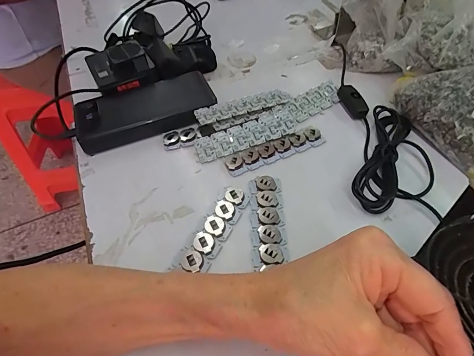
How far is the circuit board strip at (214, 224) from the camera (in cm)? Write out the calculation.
Edges: (238, 188), (187, 272)
Physical span ≈ 8.4 cm
Apparent span = √((238 − 187)² + (272 − 188)²) = 98 px
Focal length ≈ 330 px
Depth = focal length × physical span / apparent span = 330 × 8.4 / 98 = 28.3 cm
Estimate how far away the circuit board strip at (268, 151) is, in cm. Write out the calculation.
Edges: (226, 168), (321, 133)
Physical span ≈ 10.4 cm
Apparent span = √((321 − 226)² + (168 − 133)²) = 101 px
Depth = focal length × physical span / apparent span = 330 × 10.4 / 101 = 34.0 cm
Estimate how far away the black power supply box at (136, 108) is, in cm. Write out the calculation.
Edges: (75, 134), (213, 92)
Physical span ≈ 16.5 cm
Apparent span = √((213 − 75)² + (134 − 92)²) = 144 px
Depth = focal length × physical span / apparent span = 330 × 16.5 / 144 = 37.8 cm
